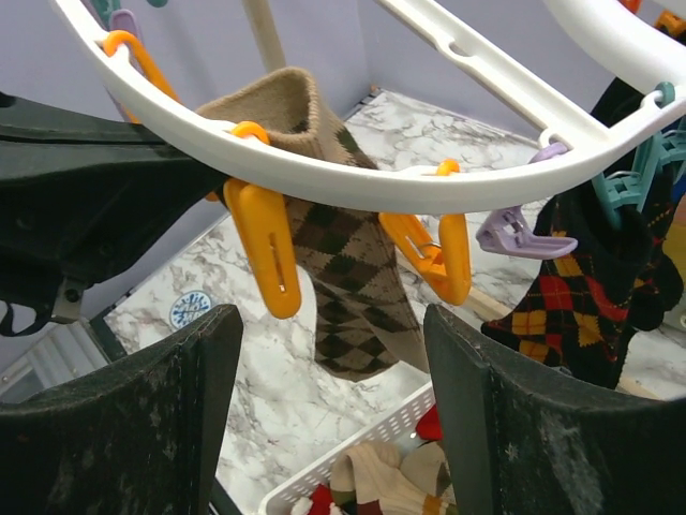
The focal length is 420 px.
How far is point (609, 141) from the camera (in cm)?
14.5
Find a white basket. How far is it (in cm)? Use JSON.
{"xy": [399, 421], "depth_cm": 45.9}
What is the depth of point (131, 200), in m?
0.16
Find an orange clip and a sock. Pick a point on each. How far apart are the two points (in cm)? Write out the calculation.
Orange clip: at (258, 208), depth: about 14.4 cm
Sock: at (358, 303), depth: about 22.0 cm
Difference in the image plane: about 5.4 cm
Depth difference = 22.0 - 14.4 = 7.6 cm
Total distance = sqrt(difference in the image plane^2 + depth difference^2) = sqrt(5.4^2 + 7.6^2) = 9.3 cm
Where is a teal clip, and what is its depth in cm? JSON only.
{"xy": [623, 188], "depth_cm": 21.5}
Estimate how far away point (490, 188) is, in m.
0.13
